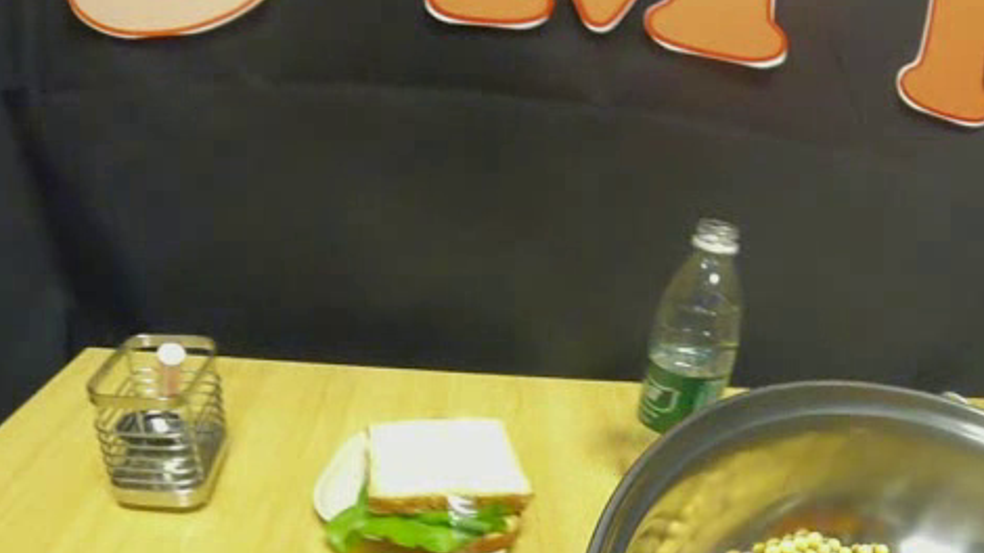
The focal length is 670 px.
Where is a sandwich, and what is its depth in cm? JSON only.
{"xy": [444, 491], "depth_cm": 41.8}
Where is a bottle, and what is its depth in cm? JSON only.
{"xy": [696, 313], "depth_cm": 44.5}
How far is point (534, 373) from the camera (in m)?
0.72
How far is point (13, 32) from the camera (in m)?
0.52
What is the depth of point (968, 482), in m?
0.23
